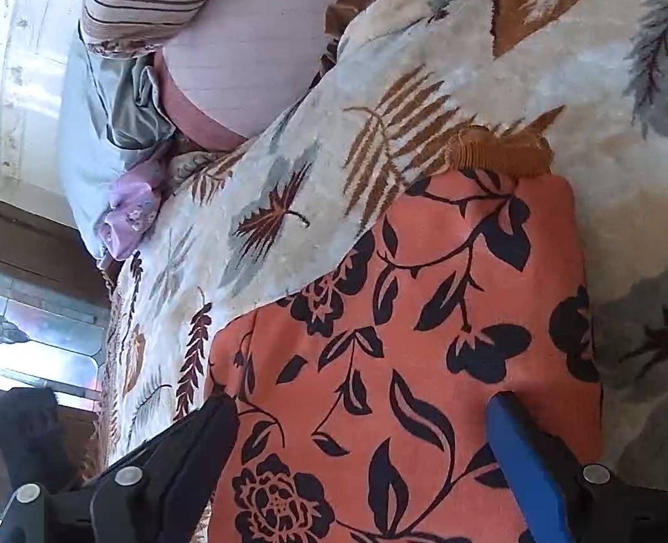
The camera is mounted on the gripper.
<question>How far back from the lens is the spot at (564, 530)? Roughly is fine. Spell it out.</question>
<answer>Six centimetres</answer>
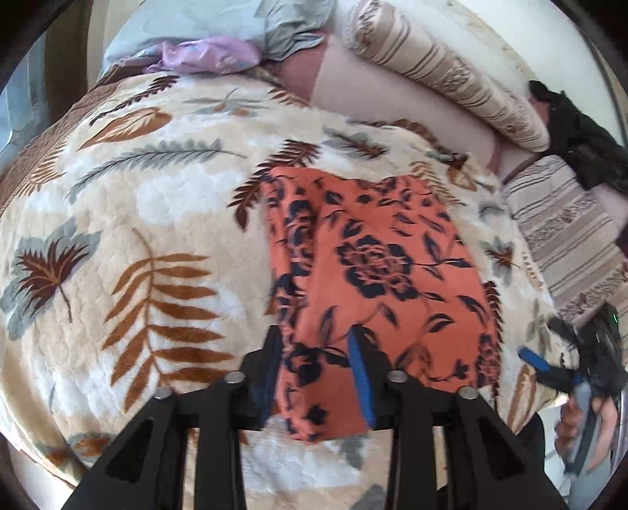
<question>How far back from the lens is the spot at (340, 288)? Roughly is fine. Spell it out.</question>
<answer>Seventeen centimetres</answer>
